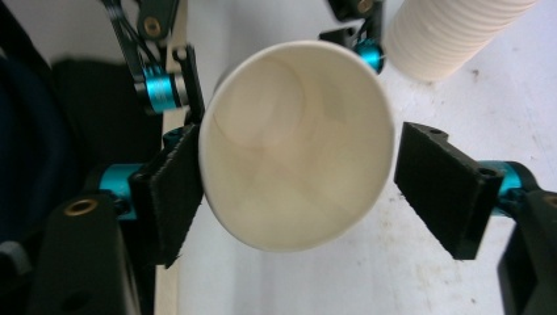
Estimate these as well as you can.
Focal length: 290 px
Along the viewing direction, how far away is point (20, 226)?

It's roughly 0.225 m from the lens.

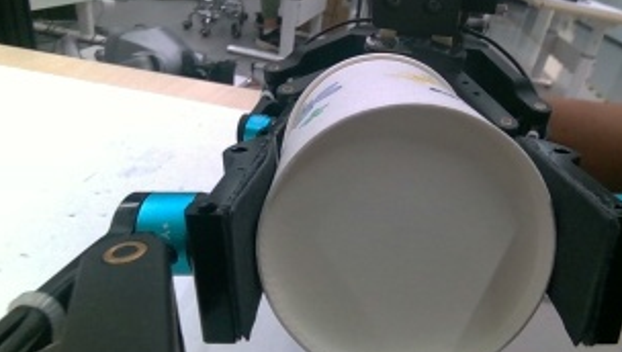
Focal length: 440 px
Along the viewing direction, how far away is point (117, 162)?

It's roughly 0.381 m from the lens.

